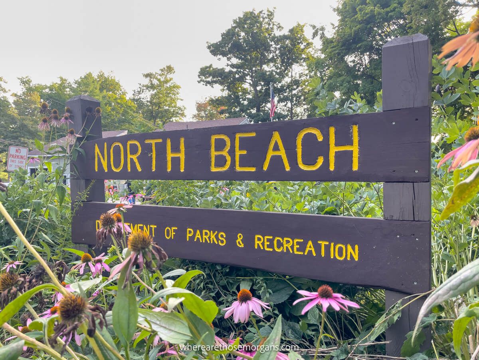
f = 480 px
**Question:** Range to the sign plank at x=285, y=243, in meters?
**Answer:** Maybe 2.64 m.

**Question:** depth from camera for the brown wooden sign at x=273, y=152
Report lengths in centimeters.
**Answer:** 274 cm from the camera.

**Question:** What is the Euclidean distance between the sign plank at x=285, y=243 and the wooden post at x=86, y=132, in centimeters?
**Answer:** About 195 cm apart.

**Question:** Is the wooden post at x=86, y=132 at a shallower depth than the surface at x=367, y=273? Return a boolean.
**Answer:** false

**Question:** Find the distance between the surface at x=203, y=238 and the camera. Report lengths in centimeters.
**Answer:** Depth: 294 cm.

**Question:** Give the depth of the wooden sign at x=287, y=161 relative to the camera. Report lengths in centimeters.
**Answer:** It's roughly 268 cm from the lens.

